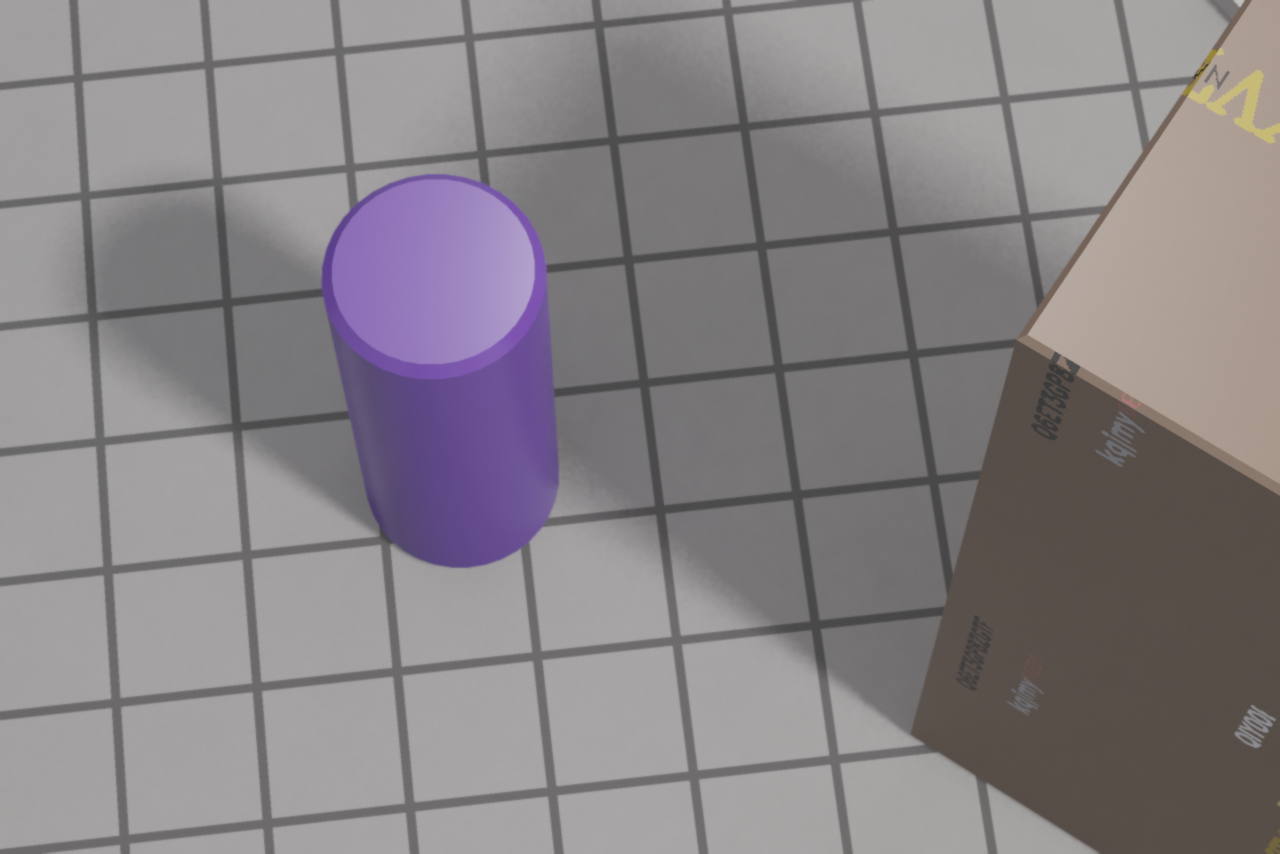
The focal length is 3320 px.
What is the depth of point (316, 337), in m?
0.516
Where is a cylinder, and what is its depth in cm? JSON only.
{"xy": [446, 366], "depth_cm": 43.0}
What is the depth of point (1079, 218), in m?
0.523
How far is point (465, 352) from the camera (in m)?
0.431
